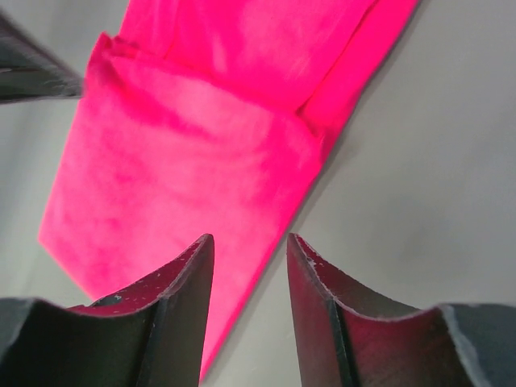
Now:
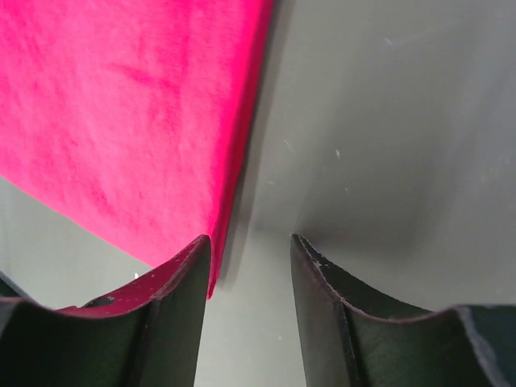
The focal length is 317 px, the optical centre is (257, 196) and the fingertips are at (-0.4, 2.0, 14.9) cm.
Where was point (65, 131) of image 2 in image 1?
[124, 254]
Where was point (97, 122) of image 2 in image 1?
[149, 255]
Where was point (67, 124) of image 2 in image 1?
[127, 250]
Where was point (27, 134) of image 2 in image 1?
[93, 246]
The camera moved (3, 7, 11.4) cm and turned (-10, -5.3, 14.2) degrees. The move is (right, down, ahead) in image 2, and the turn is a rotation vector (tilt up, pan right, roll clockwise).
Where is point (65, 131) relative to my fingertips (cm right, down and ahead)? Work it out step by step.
Same point in image 1: (124, 254)
Lens distortion: small
With the camera's turn undone = (124, 254) rotated by (10, 5.3, -14.2) degrees = (170, 223)
Parallax in x = 170 - 65 = 105 px
Pixels from centre = 170 - 257 = -87 px
Depth = (focal length * move right - pixels from centre * move ahead) / parallax = (317 * 3 - (-87) * 11.4) / 105 = (951 - (-991.8)) / 105 = 1942.8 / 105 = 18.5 cm
Right of the camera ~ -11.4 cm
Down from the camera ~ -3.9 cm
From the fingertips = (right, down, depth) - fingertips = (-11.4, -3.9, 18.5) - (-0.4, 2.0, 14.9) = (-11.0, -5.9, 3.6) cm
Between the fingers? no
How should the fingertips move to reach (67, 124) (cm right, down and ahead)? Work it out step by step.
Same point in image 1: (127, 250)
Lens distortion: small
With the camera's turn undone = (127, 250) rotated by (10, 5.3, -14.2) degrees = (172, 219)
Parallax in x = 172 - 67 = 105 px
Pixels from centre = 172 - 257 = -85 px
Depth = (focal length * move right - pixels from centre * move ahead) / parallax = (317 * 3 - (-85) * 11.4) / 105 = (951 - (-969)) / 105 = 1920 / 105 = 18.3 cm
Right of the camera ~ -11.2 cm
Down from the camera ~ -4.2 cm
From the fingertips = (right, down, depth) - fingertips = (-11.2, -4.2, 18.3) - (-0.4, 2.0, 14.9) = (-10.8, -6.2, 3.4) cm
Between the fingers? no
